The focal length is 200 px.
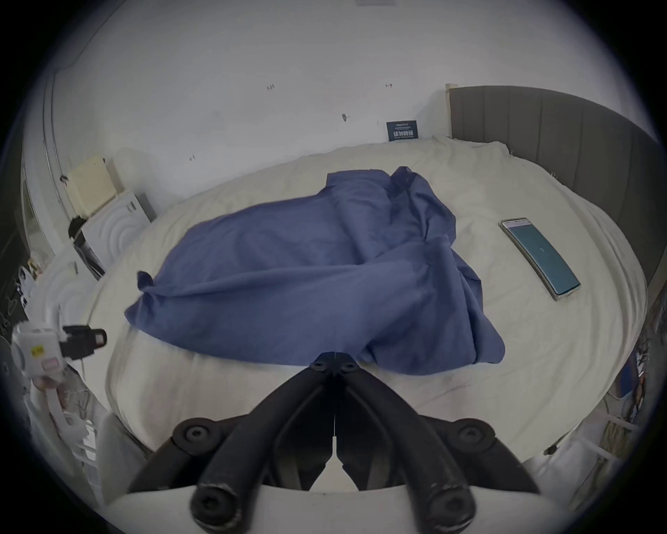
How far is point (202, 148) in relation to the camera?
2.994 feet

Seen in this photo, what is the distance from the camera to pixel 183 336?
213mm

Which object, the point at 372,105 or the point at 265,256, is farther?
the point at 372,105

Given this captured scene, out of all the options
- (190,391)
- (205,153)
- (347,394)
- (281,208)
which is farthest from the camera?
(205,153)

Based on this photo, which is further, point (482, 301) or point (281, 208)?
point (281, 208)

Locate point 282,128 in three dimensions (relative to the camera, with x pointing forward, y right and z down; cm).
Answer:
(88.7, -27.8, -76.2)

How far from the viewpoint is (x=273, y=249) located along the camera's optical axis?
306 millimetres

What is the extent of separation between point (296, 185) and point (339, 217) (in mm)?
312

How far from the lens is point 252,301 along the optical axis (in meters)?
0.225

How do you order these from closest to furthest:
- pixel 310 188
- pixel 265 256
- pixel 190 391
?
pixel 190 391 < pixel 265 256 < pixel 310 188

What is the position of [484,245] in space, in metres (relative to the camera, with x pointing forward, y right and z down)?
(0.224, 0.212, -0.030)

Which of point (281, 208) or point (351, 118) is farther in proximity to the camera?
point (351, 118)

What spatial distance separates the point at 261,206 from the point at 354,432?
46.0 centimetres

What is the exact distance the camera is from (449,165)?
43.2 cm

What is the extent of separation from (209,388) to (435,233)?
12.90 inches

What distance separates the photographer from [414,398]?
13.3 centimetres

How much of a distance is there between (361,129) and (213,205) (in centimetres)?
83.2

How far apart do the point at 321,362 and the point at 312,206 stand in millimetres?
330

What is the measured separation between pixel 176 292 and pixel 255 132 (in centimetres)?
102.7

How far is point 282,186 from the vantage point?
569 millimetres

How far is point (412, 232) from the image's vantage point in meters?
0.253

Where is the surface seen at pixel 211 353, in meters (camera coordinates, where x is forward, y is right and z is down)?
(0.193, -0.146, 0.103)

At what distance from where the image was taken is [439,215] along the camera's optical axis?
244 mm
